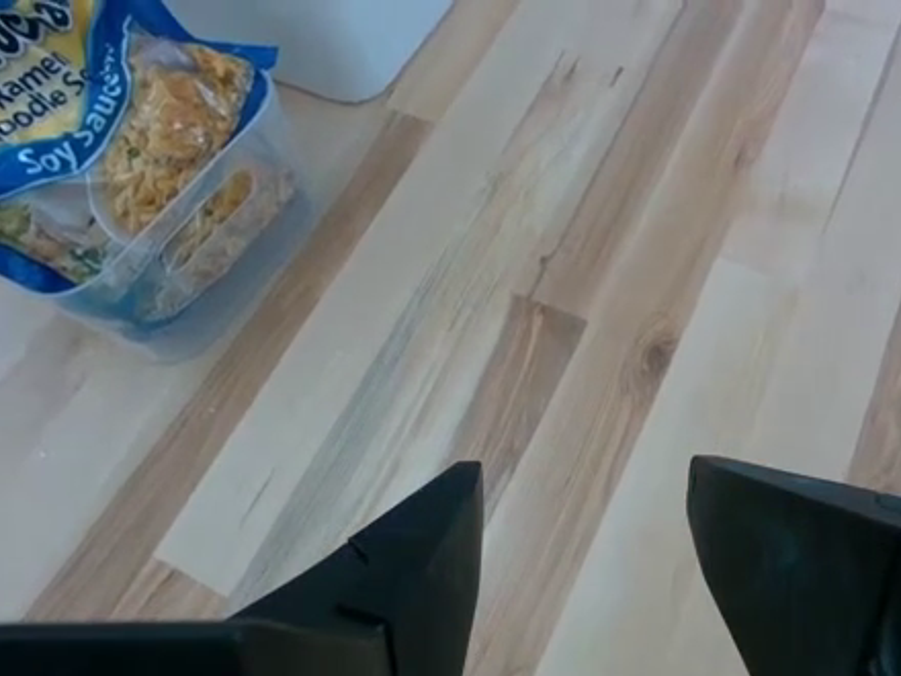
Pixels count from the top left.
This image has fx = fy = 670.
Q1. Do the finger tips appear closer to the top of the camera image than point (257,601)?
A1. yes

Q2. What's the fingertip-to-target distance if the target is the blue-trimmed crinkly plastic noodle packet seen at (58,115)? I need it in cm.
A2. 24.9

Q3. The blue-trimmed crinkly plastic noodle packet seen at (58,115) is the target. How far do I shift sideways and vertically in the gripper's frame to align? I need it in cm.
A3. 18.0 left, 6.3 up

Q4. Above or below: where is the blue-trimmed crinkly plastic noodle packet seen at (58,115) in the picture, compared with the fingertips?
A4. above

